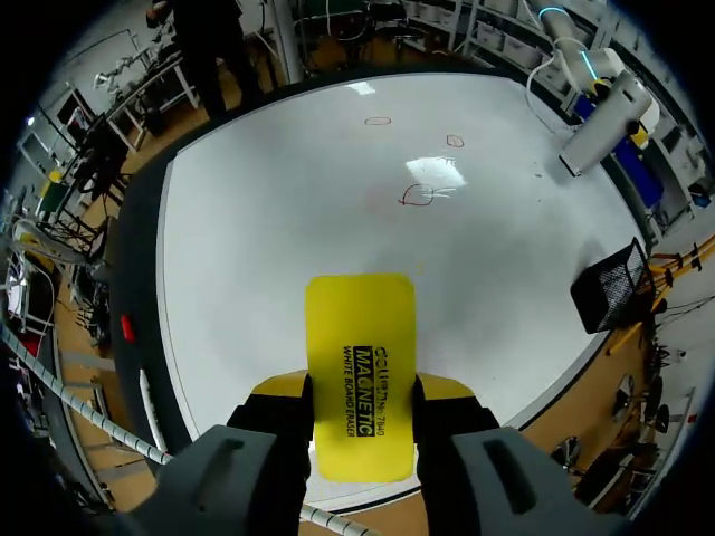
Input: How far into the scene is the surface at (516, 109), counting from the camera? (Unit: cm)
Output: Around 33 centimeters
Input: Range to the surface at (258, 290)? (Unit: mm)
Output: Around 219 millimeters
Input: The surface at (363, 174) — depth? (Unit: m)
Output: Around 0.26 meters
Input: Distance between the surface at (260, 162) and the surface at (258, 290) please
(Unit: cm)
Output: Around 18 centimeters
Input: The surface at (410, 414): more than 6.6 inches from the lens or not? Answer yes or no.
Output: No
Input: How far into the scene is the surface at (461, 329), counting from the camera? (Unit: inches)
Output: Around 8 inches
